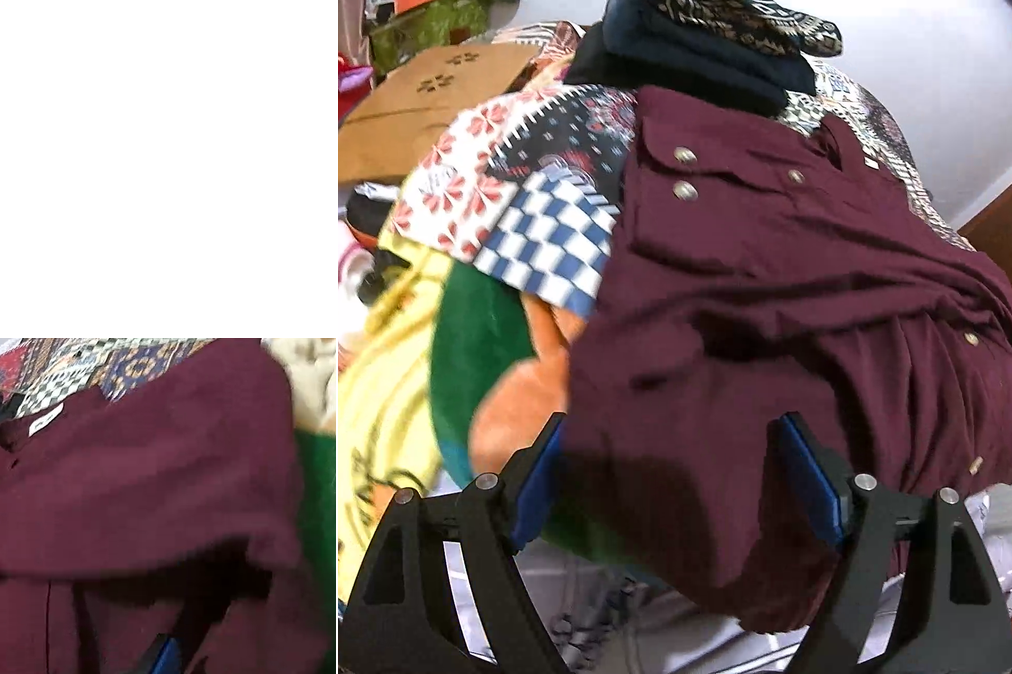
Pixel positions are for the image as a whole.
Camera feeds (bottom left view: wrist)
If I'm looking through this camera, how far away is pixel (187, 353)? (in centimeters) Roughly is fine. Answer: 46cm
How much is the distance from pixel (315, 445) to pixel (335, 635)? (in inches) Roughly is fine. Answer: 4in
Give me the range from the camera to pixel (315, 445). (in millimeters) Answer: 182mm
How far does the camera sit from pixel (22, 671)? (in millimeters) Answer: 129mm
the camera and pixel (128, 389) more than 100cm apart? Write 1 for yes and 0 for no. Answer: 0
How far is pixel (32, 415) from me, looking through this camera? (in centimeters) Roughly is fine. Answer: 49cm
